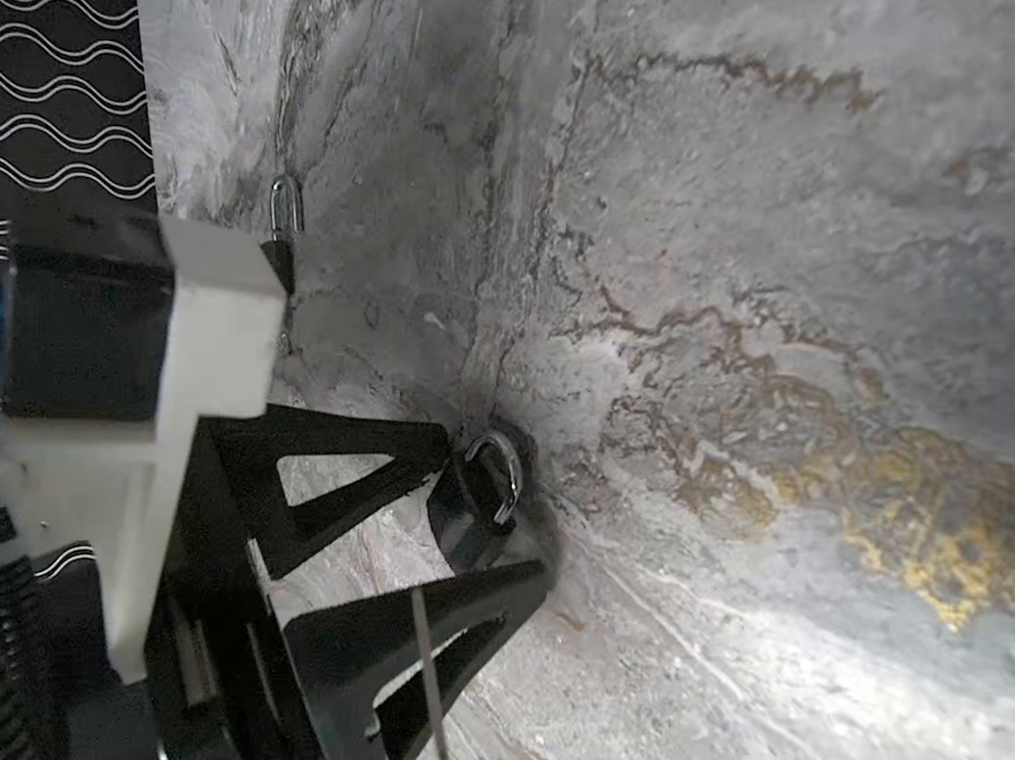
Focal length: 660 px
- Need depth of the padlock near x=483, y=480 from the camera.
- about 21.5 centimeters
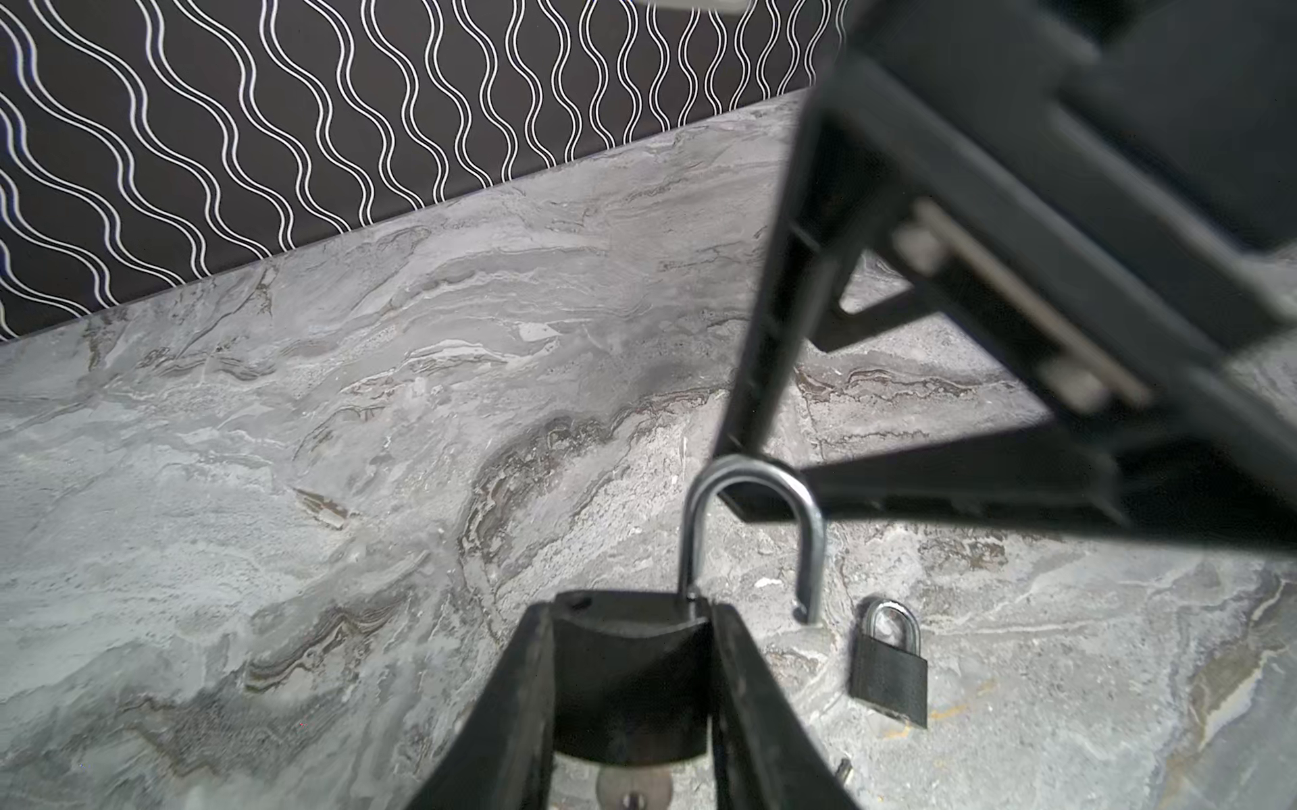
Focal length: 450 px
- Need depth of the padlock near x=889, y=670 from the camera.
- about 22.1 centimeters
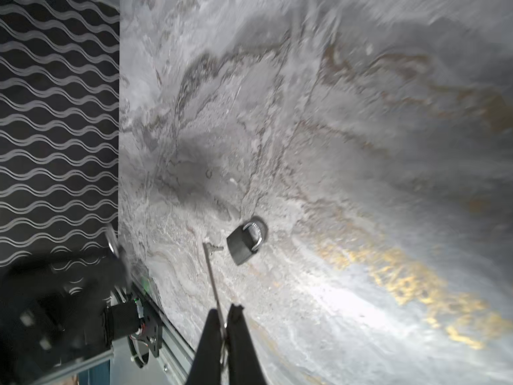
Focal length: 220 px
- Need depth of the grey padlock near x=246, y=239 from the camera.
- about 23.2 centimeters
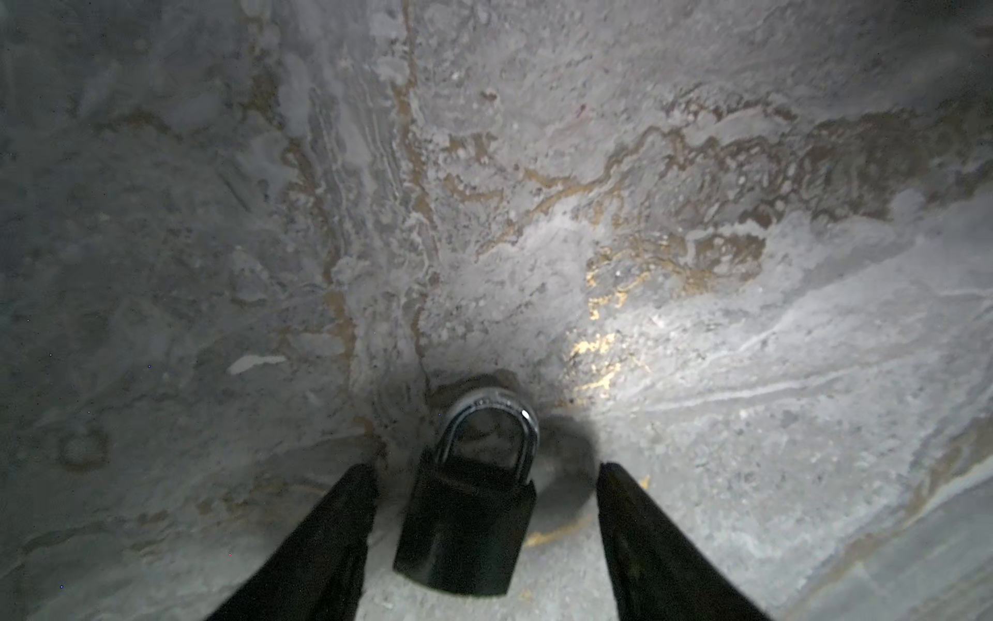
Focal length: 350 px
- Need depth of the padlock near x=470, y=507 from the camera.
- about 8.6 centimeters
